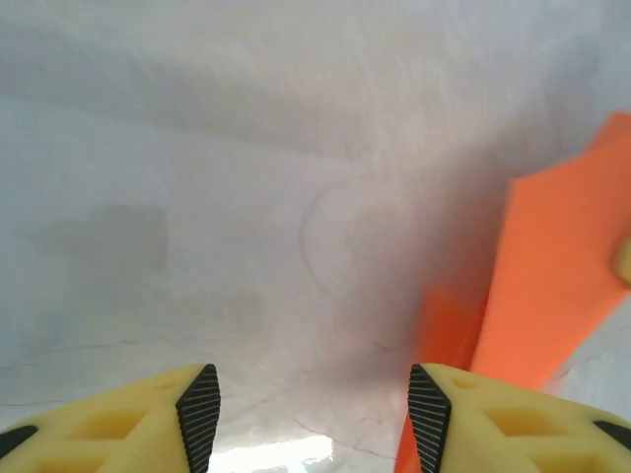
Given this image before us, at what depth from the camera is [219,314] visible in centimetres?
12.8

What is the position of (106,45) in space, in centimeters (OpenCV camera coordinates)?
(-6.0, -5.7, 11.4)

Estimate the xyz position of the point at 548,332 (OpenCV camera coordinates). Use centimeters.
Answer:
(8.7, 3.5, 14.0)

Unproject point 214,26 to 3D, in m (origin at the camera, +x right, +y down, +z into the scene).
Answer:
(-0.032, -0.071, 0.128)

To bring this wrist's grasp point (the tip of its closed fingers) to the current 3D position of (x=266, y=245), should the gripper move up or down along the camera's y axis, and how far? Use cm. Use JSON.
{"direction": "up", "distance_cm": 3.2}

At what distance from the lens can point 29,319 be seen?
0.105 metres

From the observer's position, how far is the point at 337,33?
0.149 metres

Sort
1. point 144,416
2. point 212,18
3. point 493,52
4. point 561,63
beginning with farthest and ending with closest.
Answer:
point 561,63 → point 493,52 → point 212,18 → point 144,416

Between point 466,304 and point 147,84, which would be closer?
point 147,84

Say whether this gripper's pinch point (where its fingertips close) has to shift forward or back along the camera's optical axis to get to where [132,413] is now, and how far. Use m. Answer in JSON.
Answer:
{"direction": "back", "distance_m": 0.025}

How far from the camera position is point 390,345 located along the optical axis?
159mm

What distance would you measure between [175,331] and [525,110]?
197mm

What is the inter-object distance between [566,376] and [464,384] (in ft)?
0.592

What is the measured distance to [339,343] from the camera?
148mm

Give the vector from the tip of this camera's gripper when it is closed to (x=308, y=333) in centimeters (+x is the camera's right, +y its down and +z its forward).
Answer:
(-0.1, 0.0, 5.0)

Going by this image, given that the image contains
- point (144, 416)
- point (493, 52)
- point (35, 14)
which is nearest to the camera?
point (144, 416)

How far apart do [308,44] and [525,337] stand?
133 millimetres

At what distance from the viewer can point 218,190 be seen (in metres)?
0.128

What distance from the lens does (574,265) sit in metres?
0.145

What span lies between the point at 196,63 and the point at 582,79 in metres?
0.219

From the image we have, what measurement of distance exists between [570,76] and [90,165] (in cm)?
24.5

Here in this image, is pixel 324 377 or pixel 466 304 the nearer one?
pixel 324 377

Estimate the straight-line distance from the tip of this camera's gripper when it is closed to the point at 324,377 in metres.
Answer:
0.055

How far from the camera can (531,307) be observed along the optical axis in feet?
0.459

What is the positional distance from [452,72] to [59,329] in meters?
0.182

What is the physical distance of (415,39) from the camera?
16.6 cm

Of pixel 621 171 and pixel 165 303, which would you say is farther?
pixel 621 171
